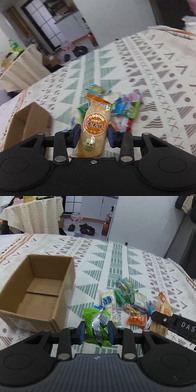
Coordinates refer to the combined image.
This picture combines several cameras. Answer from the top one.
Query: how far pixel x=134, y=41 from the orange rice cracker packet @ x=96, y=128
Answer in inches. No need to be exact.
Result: approx. 19in
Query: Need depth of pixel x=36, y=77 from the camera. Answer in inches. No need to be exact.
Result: approx. 36in
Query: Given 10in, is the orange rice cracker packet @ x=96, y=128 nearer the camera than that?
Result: yes
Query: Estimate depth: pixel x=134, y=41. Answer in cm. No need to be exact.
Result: approx. 47cm
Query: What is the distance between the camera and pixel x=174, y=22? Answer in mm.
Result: approx. 371mm
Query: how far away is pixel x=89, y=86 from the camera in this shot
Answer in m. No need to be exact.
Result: approx. 0.41m
